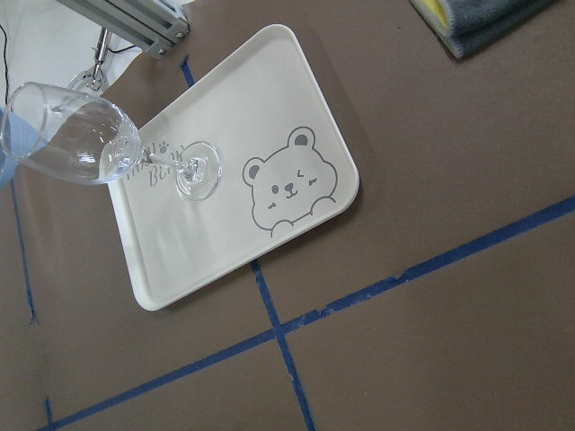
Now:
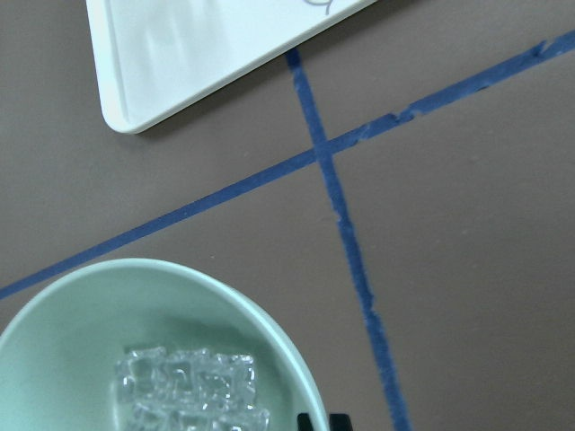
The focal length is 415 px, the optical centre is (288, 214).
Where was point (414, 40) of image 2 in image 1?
[325, 261]
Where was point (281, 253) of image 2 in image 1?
[259, 400]
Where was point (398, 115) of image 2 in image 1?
[320, 311]
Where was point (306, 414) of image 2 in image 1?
out of view
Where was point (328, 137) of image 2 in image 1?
[280, 322]
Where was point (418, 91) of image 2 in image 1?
[330, 296]
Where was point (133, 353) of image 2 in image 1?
out of view
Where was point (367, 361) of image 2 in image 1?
out of view
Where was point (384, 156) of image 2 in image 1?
[314, 338]
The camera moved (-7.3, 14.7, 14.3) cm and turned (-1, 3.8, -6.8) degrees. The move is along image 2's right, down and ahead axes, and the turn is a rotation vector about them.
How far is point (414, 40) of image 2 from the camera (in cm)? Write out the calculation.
In image 1: (325, 261)
Lens distortion: small
Without the rotation = (325, 261) rotated by (1, -3.8, 6.8) degrees = (292, 256)
Shift in y = 256 − 40 = 216 px
Pixels from centre = 256 − 214 = 42 px
Depth = (focal length × move down − pixels from centre × move ahead) / shift = (415 × 14.7 − 42 × 14.3) / 216 = (6100.5 − 600.6) / 216 = 5499.9 / 216 = 25.5 cm
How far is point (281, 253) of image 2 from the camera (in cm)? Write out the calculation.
In image 1: (259, 400)
Lens distortion: small
Without the rotation = (259, 400) rotated by (1, -3.8, 6.8) degrees = (210, 387)
Shift in y = 387 − 253 = 134 px
Pixels from centre = 387 − 214 = 173 px
Depth = (focal length × move down − pixels from centre × move ahead) / shift = (415 × 14.7 − 173 × 14.3) / 134 = (6100.5 − 2473.9) / 134 = 3626.6 / 134 = 27.1 cm
